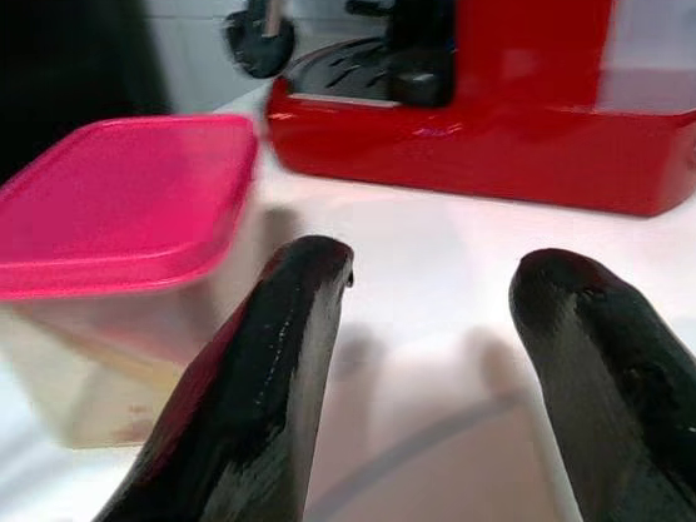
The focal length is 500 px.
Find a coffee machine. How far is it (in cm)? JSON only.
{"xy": [563, 76], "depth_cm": 23.1}
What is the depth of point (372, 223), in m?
0.257
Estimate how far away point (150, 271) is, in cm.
11.5
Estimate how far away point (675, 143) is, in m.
0.236
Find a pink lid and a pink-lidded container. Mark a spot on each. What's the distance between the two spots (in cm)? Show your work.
Pink lid: pixel (130, 205), depth ≈ 13.2 cm
Pink-lidded container: pixel (127, 237), depth ≈ 12.1 cm
Offset across the image ≈ 0.9 cm
Depth offset = 13.2 − 12.1 = 1.1 cm
Distance = √(offset across the image² + depth offset²) = √(0.9² + 1.1²) = 1.4 cm
